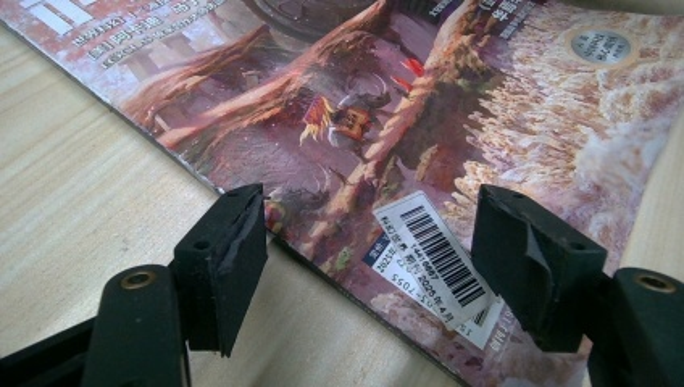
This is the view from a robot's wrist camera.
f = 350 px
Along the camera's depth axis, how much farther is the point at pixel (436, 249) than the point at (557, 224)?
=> 36 mm.
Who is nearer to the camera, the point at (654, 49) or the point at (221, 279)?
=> The point at (221, 279).
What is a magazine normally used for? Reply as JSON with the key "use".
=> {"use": "reading"}
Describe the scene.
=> A glossy, colorful magazine lies on a pale wood-grain surface. Its cover shows a reddish, rocky-looking illustration, and a sticker with black bars is stuck on it. Two black gripper fingers reach in from the lower left and right.
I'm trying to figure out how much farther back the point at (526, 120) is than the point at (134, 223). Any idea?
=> 36 mm.
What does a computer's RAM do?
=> RAM temporarily holds the data and programs a computer is currently using.
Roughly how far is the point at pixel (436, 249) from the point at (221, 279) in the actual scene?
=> 69 mm.
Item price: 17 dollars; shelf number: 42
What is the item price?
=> The item price is 17 dollars.
